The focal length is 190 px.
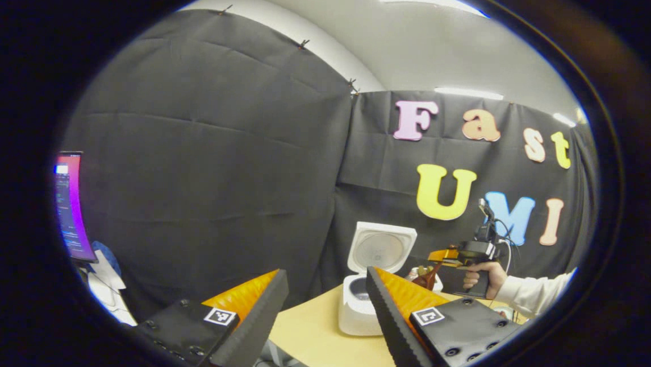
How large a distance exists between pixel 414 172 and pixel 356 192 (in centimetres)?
41.0

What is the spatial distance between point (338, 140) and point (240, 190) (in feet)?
2.566

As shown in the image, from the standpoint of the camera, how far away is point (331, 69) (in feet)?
3.675

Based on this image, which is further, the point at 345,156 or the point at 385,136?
the point at 345,156

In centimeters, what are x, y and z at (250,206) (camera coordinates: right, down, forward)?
(-33.5, 11.5, 75.2)

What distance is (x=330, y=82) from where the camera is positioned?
3.679ft

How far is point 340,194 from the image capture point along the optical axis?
1.263 m

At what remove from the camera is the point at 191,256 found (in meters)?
0.523

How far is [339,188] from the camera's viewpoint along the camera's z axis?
127.6 centimetres

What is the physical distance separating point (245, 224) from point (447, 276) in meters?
1.138

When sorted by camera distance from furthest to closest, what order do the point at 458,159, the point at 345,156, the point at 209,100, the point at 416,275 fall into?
the point at 345,156 → the point at 458,159 → the point at 416,275 → the point at 209,100

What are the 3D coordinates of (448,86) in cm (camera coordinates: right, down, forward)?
(205.0, -187.6, 211.8)

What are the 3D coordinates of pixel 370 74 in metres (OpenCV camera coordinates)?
(0.740, -2.075, 2.459)

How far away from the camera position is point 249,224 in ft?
2.466

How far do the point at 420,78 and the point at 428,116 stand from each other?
2.123 m

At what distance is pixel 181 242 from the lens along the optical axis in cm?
49.7

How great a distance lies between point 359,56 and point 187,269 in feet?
10.820

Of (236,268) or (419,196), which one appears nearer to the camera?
(236,268)

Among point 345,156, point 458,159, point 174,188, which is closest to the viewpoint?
point 174,188

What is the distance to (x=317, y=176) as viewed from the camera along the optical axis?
109.6 centimetres

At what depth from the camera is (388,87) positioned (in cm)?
282.0

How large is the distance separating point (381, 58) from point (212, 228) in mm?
3083

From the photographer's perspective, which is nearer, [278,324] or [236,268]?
[278,324]
